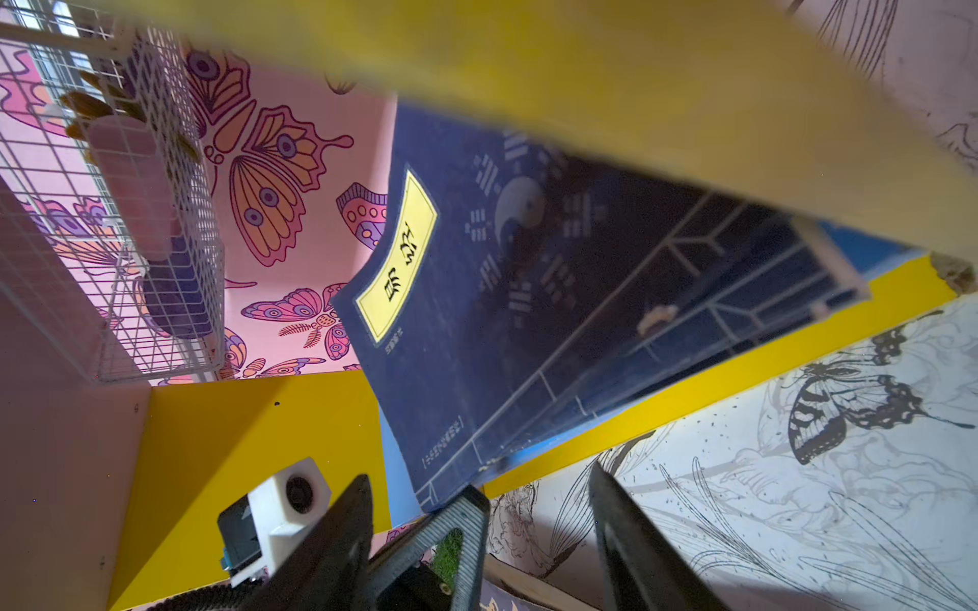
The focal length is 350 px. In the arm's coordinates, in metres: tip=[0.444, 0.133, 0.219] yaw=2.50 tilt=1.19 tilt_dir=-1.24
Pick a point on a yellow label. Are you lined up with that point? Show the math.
Yellow label: pixel (399, 259)
Spot straight below the gripper: (821, 410)
Error right in the picture: about -0.082 m
Error up in the picture: about 0.075 m
Picture right, in the arm's axes = (cos(yaw), sin(yaw)) = (cos(2.50), sin(2.50)) = (-0.801, 0.598)
Picture up, in the arm's axes = (-sin(yaw), cos(yaw)) = (-0.598, -0.801)
Move = error right * picture right + error up * picture up = -0.082 * (-0.801, 0.598) + 0.075 * (-0.598, -0.801) = (0.021, -0.109) m
Target = tip + move = (0.444, 0.133) + (0.021, -0.109) = (0.465, 0.024) m
Distance to move = sqrt(0.021^2 + (-0.109)^2) = 0.111 m
Lined up (within 0.02 m)? 0.111 >= 0.02, so no
